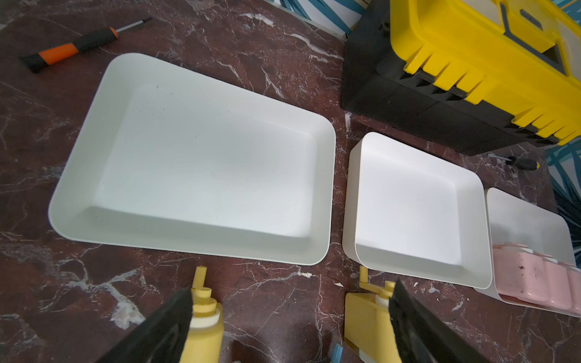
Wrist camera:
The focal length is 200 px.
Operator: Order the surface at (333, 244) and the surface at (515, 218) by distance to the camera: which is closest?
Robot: the surface at (333, 244)
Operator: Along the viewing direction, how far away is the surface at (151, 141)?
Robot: 244mm
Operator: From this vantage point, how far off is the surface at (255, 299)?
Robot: 247mm
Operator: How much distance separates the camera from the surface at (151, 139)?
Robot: 244mm
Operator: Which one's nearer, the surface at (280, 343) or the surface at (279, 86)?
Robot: the surface at (280, 343)
